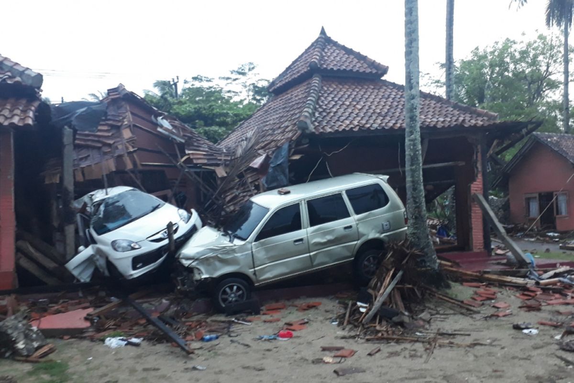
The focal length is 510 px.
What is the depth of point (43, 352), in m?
6.523
